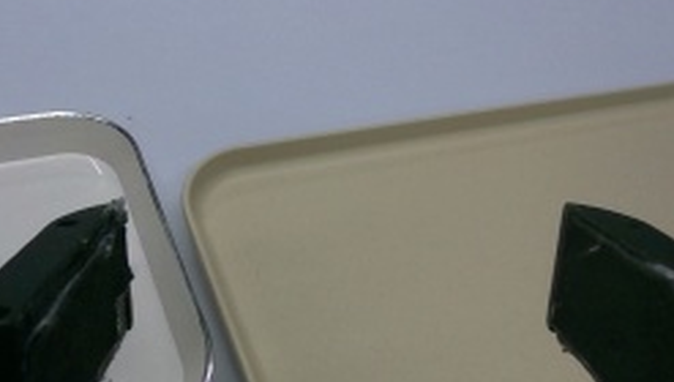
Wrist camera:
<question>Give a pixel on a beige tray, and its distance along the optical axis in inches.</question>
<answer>column 427, row 266, 10 inches</answer>
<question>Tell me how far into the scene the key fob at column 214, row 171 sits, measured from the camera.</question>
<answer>This image doesn't seem to have a key fob in it.</answer>
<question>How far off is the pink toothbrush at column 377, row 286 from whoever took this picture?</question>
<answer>This image doesn't seem to have a pink toothbrush in it.</answer>
